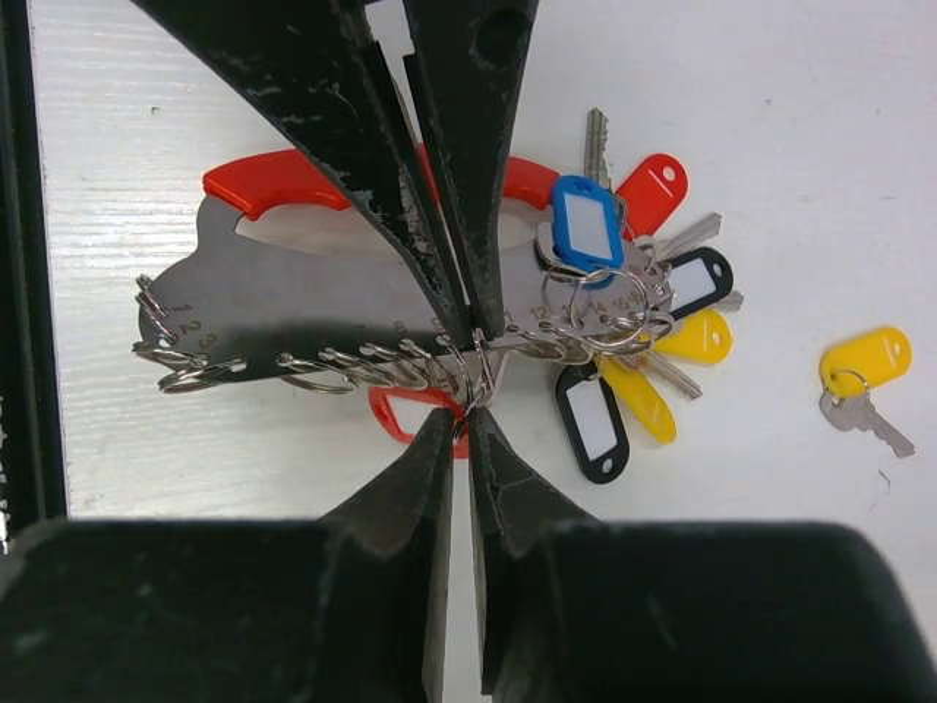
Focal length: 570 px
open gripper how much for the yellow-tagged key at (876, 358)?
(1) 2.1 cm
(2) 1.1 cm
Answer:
1
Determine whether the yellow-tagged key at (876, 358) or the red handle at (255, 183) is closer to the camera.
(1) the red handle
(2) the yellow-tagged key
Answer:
1
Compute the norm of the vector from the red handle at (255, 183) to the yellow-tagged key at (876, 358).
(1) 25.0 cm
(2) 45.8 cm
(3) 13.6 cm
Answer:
1
